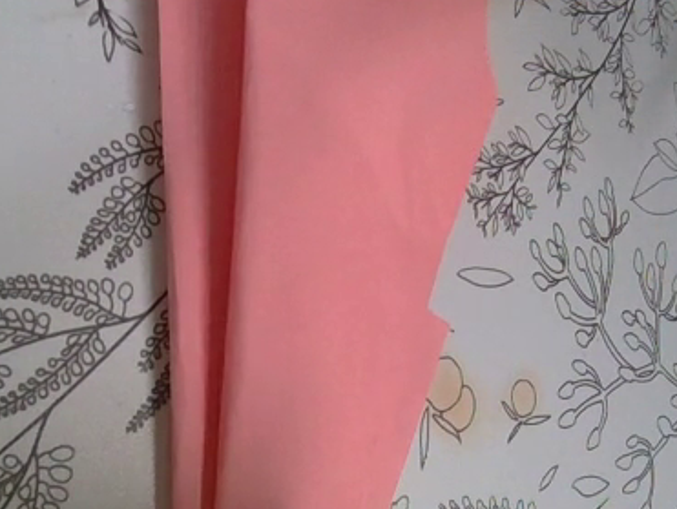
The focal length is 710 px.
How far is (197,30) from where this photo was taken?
0.094m

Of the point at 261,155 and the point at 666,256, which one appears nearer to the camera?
the point at 261,155

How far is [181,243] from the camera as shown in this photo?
90 mm

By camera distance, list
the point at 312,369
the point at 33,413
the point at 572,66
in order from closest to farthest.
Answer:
the point at 33,413
the point at 312,369
the point at 572,66

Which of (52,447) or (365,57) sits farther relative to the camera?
(365,57)

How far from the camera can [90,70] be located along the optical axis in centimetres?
8.8

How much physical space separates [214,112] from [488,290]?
5.9cm

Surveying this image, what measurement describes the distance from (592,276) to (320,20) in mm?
78

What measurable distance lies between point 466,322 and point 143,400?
0.194 feet

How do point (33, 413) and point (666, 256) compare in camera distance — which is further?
point (666, 256)

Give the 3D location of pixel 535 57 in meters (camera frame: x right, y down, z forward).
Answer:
(0.038, -0.038, 0.145)

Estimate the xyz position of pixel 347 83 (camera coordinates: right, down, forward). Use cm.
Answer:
(0.1, -2.5, 10.6)

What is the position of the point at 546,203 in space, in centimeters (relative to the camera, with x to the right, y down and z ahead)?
(3.9, -0.9, 14.0)

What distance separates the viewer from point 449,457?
115 millimetres

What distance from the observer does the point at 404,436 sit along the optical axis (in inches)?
4.31

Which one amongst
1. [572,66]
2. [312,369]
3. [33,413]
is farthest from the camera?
[572,66]

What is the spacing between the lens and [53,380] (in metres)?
0.079

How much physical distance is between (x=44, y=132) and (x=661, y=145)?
13.9 cm

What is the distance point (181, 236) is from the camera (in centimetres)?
9.0

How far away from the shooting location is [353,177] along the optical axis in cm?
10.5

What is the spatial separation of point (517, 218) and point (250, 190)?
0.060 m

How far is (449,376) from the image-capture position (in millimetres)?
118
